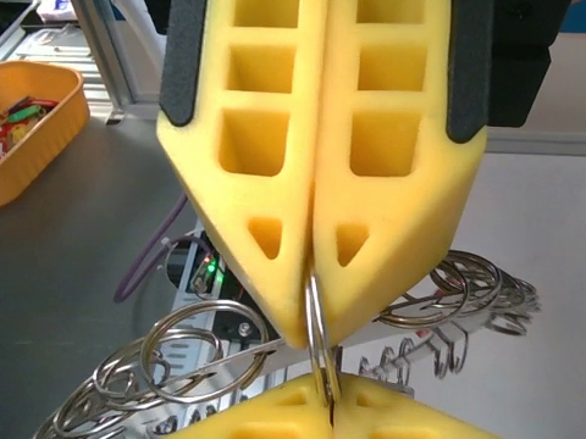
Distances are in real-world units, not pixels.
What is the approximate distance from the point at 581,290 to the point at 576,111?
347mm

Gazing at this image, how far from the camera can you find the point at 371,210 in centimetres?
6.8

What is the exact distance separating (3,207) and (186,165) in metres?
0.66

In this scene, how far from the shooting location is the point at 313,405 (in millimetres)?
77

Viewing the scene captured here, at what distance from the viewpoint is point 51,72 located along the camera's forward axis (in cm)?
73.2

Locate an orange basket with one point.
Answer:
[57, 95]

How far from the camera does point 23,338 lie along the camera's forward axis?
1.663 feet

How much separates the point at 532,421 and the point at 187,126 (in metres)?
0.47

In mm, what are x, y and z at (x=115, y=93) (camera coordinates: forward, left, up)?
(744, 266, 190)

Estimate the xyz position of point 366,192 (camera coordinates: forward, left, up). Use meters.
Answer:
(0.069, -0.011, 0.004)

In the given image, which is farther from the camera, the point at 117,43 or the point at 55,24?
the point at 55,24

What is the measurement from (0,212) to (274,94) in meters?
0.66

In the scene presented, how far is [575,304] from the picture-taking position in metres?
0.50

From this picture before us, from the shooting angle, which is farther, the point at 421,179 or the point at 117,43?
the point at 117,43

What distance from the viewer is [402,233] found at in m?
0.07

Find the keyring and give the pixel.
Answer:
[319, 327]

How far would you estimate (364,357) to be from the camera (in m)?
0.46

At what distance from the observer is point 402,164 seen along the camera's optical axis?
0.08 meters

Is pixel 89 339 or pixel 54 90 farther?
pixel 54 90
